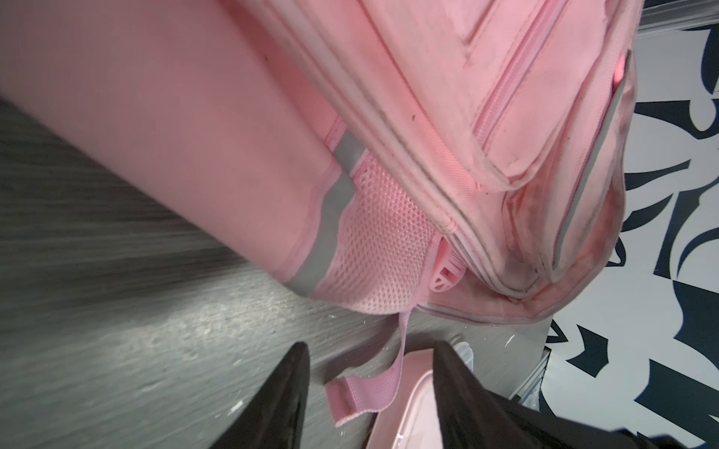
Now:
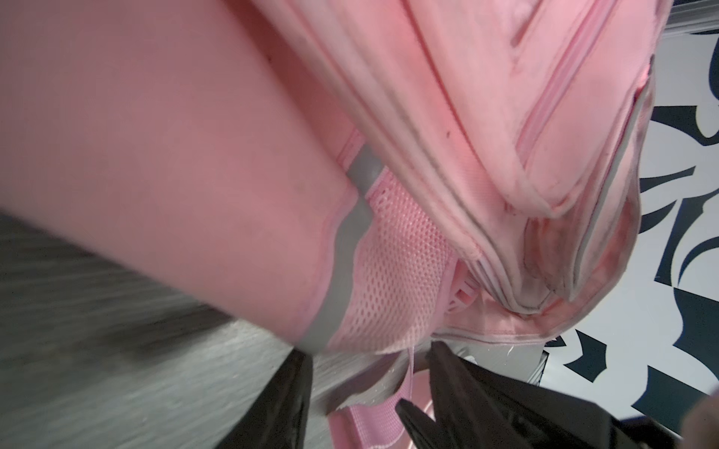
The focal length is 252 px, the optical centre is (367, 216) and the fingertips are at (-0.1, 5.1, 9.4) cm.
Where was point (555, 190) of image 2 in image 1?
[513, 166]
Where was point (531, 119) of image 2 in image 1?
[489, 105]
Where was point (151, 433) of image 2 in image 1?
[171, 379]
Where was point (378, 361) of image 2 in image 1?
[372, 337]
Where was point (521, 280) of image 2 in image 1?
[503, 260]
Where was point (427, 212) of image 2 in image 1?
[398, 186]
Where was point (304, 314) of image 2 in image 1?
[294, 258]
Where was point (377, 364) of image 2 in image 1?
[372, 340]
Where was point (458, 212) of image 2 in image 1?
[428, 186]
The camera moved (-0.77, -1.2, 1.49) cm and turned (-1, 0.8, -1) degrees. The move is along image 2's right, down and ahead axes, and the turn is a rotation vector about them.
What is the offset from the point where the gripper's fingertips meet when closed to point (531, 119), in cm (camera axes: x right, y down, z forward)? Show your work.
Match in image 1: (489, 105)
Lens distortion: small
Without the rotation = (489, 105) rotated by (1, -0.8, 1) degrees = (488, 103)
Parallax in x = 488 - 531 = -43 px
Pixels from centre = 488 - 367 = 121 px
Depth = (focal length * move right - pixels from centre * move ahead) / parallax = (252 * (-0.77) - 121 * 1.49) / (-43) = (-194.04 - 180.29) / (-43) = -374.33 / (-43) = 8.7 cm
Right of the camera: about 5.7 cm
Down from the camera: about -3.1 cm
Offset = (right, down, depth) - fingertips = (5.7, -3.1, 8.7) - (-0.1, 5.1, 9.4) = (5.8, -8.2, -0.7) cm
Between the fingers? no
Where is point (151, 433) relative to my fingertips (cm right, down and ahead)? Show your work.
Match in image 1: (171, 379)
Lens distortion: small
Without the rotation = (171, 379) rotated by (1, -0.8, 1) degrees = (165, 371)
Parallax in y = 371 - 433 = -62 px
Pixels from centre = 371 - 216 = 155 px
Depth = (focal length * move down - pixels from centre * move ahead) / parallax = (252 * (-1.2) - 155 * 1.49) / (-62) = (-302.4 - 230.95) / (-62) = -533.35 / (-62) = 8.6 cm
Right of the camera: about -7.4 cm
Down from the camera: about 7.0 cm
Offset = (right, down, depth) - fingertips = (-7.4, 7.0, 8.6) - (-0.1, 5.1, 9.4) = (-7.3, 1.9, -0.8) cm
Between the fingers? no
